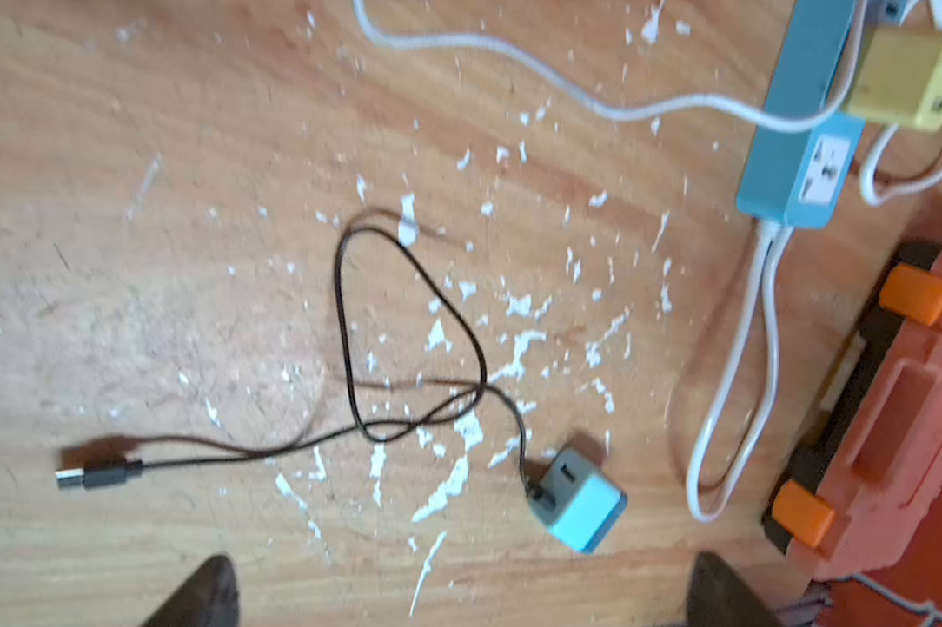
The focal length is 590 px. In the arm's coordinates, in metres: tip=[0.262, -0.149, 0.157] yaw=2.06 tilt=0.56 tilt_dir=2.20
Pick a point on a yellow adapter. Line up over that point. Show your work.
Yellow adapter: at (909, 76)
Where the gripper would land: (247, 265)
Gap right in the image ≈ 0.285 m
Gap up in the image ≈ 0.051 m
Image right, in the arm's axes = (cos(yaw), sin(yaw)) = (cos(2.06), sin(2.06)) = (-0.470, 0.883)
Image up, in the arm's axes = (-sin(yaw), cos(yaw)) = (-0.883, -0.470)
Move = gap right × image right + gap up × image up = 0.285 × (-0.470, 0.883) + 0.051 × (-0.883, -0.470) = (-0.179, 0.228) m
New position = tip + move = (0.262, -0.149) + (-0.179, 0.228) = (0.083, 0.079) m
Distance to move = √((-0.179)² + 0.228²) = 0.290 m
Lined up to begin with (within 0.02 m)? 0.290 ≥ 0.02, so no
